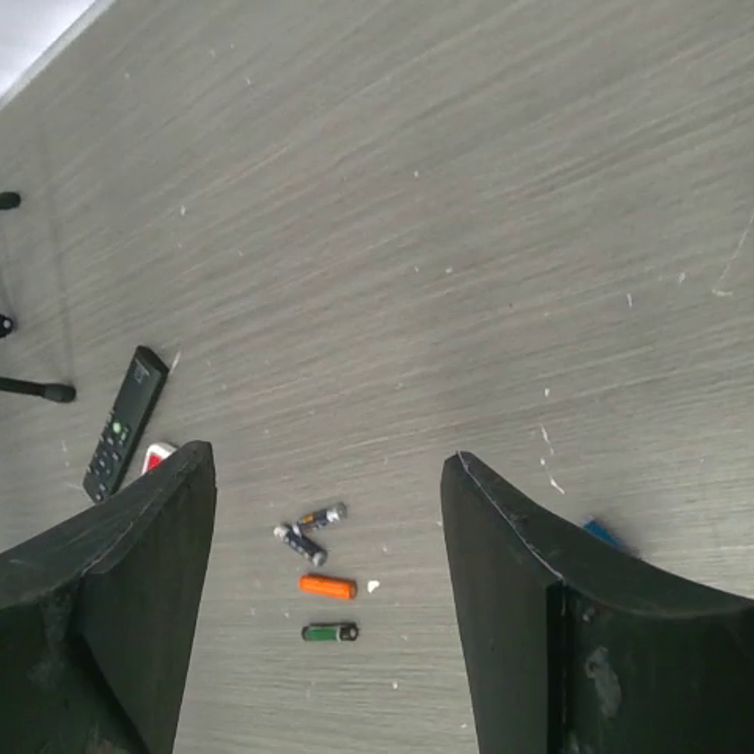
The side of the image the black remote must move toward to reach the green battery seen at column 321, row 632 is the right.
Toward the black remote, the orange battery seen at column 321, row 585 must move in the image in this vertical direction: up.
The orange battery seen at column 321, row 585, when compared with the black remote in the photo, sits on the right.
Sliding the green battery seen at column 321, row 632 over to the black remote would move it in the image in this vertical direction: up.
